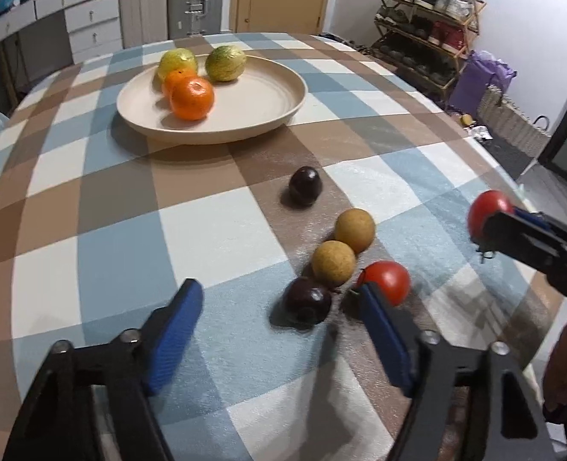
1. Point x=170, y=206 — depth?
Seen from the camera, point x=170, y=206 lies at a depth of 17.0 cm.
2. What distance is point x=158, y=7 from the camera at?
The depth of point x=158, y=7 is 100.5 cm.
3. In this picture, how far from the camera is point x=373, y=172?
The distance from the camera to point x=373, y=172 is 22.0 cm.
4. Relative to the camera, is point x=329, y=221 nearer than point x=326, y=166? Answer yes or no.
Yes.
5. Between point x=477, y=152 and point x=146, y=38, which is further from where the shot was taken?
In terms of distance to the camera, between point x=146, y=38 and point x=477, y=152 the larger belongs to point x=146, y=38.
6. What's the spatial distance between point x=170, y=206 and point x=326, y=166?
Point x=170, y=206 and point x=326, y=166 are 12.8 cm apart.
